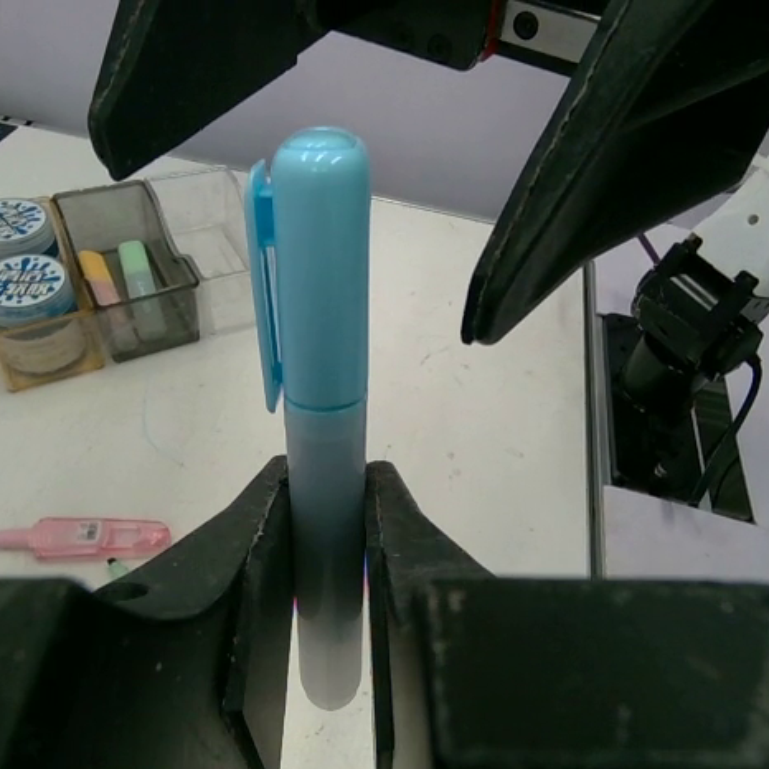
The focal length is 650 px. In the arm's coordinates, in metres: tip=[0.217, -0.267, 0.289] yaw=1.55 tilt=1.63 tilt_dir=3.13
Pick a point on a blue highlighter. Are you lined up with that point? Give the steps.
Blue highlighter: pixel (306, 207)
Where the gripper would land, going straight down: (333, 474)
Error right in the picture ≈ -0.008 m
Error up in the picture ≈ -0.008 m (measured parallel to the ground, though from here the point appears above the landing spot)
Picture right, in the arm's axes = (cos(yaw), sin(yaw)) = (cos(1.55), sin(1.55)) = (0.021, 1.000)
Picture up, in the arm's axes = (-sin(yaw), cos(yaw)) = (-1.000, 0.021)
Move = error right * picture right + error up * picture up = -0.008 * (0.021, 1.000) + (-0.008) * (-1.000, 0.021) = (0.008, -0.008) m
New position = tip + move = (0.217, -0.267) + (0.008, -0.008) = (0.225, -0.275) m
Length of the move = sqrt(0.008^2 + (-0.008)^2) = 0.011 m
Lined up (within 0.02 m)? 0.011 < 0.02, so yes
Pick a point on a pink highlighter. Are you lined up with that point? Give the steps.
Pink highlighter: pixel (56, 537)
Where the gripper would land, going straight down: (333, 474)
Error right in the picture ≈ -0.165 m
Error up in the picture ≈ 0.126 m (measured parallel to the ground, though from here the point appears below the landing spot)
Picture right, in the arm's axes = (cos(yaw), sin(yaw)) = (cos(1.55), sin(1.55)) = (0.021, 1.000)
Picture up, in the arm's axes = (-sin(yaw), cos(yaw)) = (-1.000, 0.021)
Move = error right * picture right + error up * picture up = -0.165 * (0.021, 1.000) + 0.126 * (-1.000, 0.021) = (-0.129, -0.162) m
New position = tip + move = (0.217, -0.267) + (-0.129, -0.162) = (0.088, -0.429) m
Length of the move = sqrt((-0.129)^2 + (-0.162)^2) = 0.207 m
Lined up (within 0.02 m)? 0.207 >= 0.02, so no
